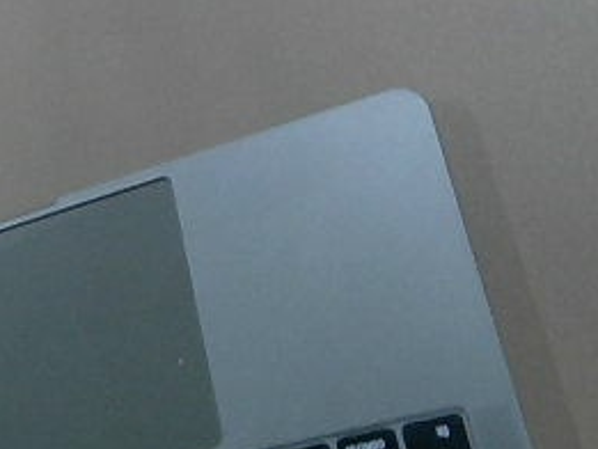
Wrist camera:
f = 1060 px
I want to know how far the spot at (592, 207) is from the camera. Measure in mm. Leave out the unit.
=> 309
Give me the range from the camera to the spot at (489, 92). Measure in mm. Leave out the unit.
=> 322
Relative to the camera, is the spot at (237, 438) nearer than the spot at (33, 127)? (yes/no)
=> yes
I want to know how far the spot at (88, 12) is from the camera. Measure in mm. Leave out the unit.
=> 370
What's the distance from my viewpoint to the spot at (124, 271)? Measure in mm. Leave out the unit.
=> 342
Depth reading at the spot at (26, 269)? Measure in mm. Leave out the unit.
=> 353
